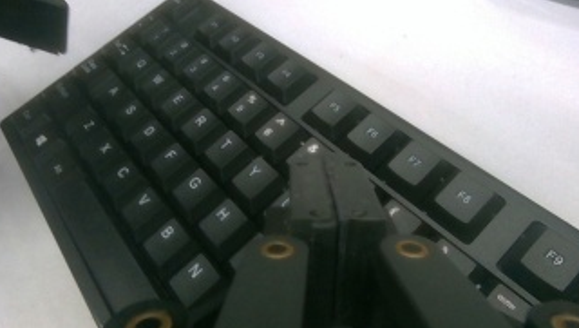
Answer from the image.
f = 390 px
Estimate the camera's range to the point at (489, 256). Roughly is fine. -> 12cm
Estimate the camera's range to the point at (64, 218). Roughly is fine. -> 16cm
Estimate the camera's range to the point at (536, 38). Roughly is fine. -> 18cm
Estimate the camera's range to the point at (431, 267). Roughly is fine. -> 6cm
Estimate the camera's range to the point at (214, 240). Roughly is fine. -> 13cm
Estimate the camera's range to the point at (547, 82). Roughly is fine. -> 17cm
